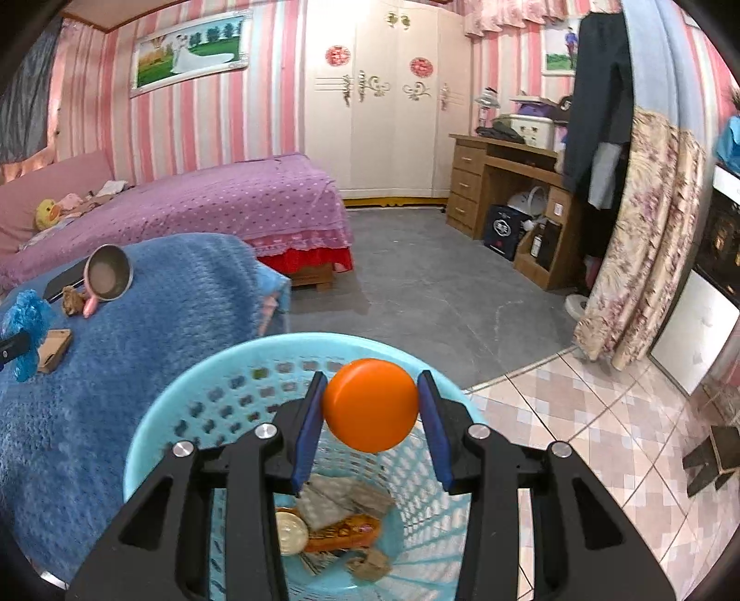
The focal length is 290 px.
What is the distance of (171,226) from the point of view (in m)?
0.842

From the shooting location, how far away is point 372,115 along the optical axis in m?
2.023

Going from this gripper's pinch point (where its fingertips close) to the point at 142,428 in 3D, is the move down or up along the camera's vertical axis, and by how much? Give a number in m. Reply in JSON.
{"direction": "down", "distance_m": 0.053}

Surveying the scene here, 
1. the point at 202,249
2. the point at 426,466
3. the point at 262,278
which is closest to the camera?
the point at 426,466

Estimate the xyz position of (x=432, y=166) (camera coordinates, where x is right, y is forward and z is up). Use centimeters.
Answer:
(57.5, 241.5, 128.3)

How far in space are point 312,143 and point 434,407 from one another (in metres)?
2.396

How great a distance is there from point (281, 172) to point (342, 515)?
1320 mm

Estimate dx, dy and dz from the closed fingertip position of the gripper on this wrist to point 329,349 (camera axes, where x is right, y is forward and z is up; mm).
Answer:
(-37, 111, -3)

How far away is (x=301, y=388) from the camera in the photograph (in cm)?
25.7

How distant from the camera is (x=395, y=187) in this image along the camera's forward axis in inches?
96.27

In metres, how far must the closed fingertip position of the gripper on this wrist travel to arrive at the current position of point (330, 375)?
0.128

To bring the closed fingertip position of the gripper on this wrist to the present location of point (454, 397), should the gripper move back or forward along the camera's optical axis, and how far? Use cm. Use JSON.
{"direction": "forward", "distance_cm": 5.9}

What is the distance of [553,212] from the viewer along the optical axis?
1191 mm

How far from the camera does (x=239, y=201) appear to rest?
0.897 metres

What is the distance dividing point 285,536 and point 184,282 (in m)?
0.343

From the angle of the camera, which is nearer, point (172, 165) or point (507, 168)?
point (507, 168)

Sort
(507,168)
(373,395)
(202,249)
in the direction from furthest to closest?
(507,168)
(202,249)
(373,395)

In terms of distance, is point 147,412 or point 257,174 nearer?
point 147,412

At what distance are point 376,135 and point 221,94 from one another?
5.372 feet

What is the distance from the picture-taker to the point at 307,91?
1759 mm

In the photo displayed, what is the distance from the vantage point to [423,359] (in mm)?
921

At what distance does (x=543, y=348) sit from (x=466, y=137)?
1492 millimetres

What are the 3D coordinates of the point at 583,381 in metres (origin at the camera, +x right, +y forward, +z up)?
(0.776, 0.796, -0.285)

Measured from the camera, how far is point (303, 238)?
1.032 m

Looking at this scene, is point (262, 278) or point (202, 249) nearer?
point (202, 249)

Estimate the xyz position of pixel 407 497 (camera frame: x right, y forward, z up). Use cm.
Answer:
(4.0, 26.1, -21.6)

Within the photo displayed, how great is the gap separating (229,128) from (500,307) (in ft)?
9.241
